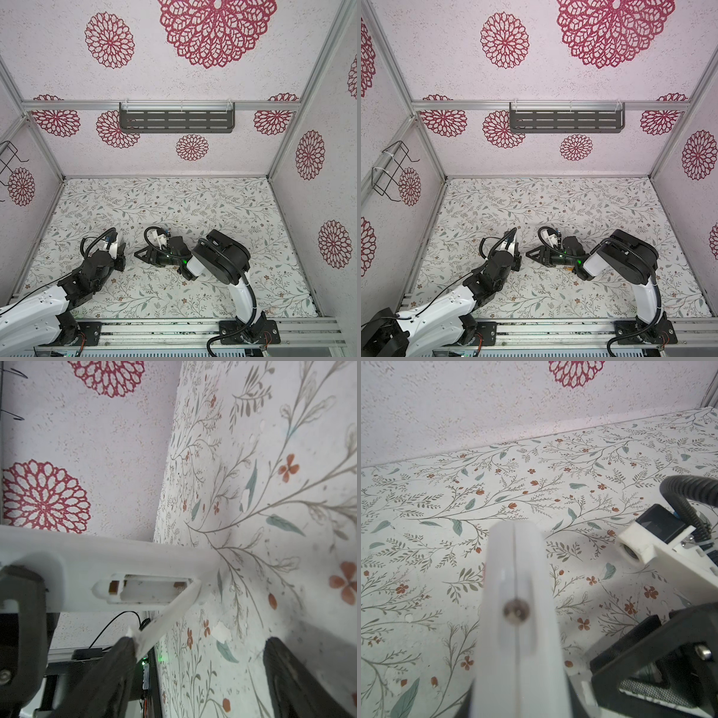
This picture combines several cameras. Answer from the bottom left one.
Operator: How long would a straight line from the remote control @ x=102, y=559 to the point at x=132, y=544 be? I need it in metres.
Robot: Approx. 0.019 metres
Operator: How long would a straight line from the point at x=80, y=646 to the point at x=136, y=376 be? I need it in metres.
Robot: Approx. 0.750 metres
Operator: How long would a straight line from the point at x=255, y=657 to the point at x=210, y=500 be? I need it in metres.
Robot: Approx. 0.136 metres
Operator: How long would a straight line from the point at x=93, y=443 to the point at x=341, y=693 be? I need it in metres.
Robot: Approx. 0.593 metres
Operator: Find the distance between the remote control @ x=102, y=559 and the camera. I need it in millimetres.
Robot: Approx. 119 millimetres
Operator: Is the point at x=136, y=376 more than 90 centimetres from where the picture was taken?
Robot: No
